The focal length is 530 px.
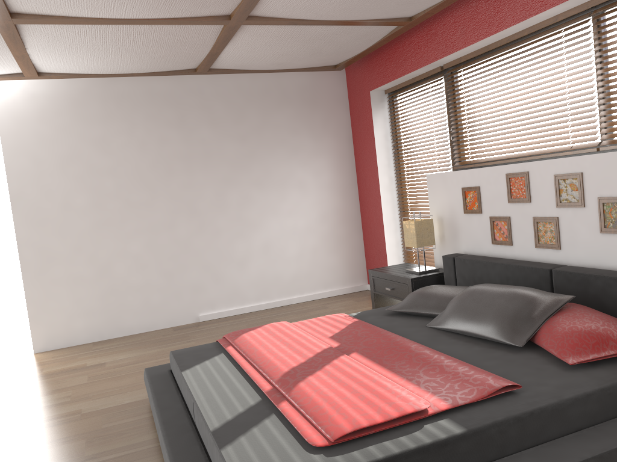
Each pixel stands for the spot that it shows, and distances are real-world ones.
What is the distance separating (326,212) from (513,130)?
237 cm

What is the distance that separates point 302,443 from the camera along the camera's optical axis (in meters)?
1.85

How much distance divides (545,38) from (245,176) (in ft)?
9.94

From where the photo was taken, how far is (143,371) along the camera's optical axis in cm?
392

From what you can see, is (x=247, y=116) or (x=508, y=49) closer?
(x=508, y=49)

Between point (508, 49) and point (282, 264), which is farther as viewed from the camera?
point (282, 264)

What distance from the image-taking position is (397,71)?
487 centimetres

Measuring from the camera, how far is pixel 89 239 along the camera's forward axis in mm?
4952

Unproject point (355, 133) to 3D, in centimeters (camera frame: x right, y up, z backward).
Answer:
(51, 106, -580)

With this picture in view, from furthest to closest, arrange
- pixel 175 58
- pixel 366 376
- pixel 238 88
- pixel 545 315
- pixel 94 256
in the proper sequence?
pixel 238 88
pixel 94 256
pixel 175 58
pixel 545 315
pixel 366 376

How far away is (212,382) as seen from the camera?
2.58 m

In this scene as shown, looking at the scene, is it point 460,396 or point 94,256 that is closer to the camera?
point 460,396

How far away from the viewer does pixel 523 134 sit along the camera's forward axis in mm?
3784

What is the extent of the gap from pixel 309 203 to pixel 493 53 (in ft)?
8.05

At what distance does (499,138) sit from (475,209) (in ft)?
1.91

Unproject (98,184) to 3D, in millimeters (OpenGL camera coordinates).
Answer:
(-1951, 428, -4965)

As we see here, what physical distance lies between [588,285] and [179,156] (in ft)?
12.4

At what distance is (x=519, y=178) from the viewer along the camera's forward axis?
350cm

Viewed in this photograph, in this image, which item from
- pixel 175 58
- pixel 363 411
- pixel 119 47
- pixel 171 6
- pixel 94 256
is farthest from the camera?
pixel 94 256

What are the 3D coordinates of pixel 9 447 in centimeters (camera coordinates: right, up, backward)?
(-159, -115, -285)

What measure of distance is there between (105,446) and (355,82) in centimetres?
425

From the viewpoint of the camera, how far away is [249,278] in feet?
18.1

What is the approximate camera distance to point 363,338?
2932 mm
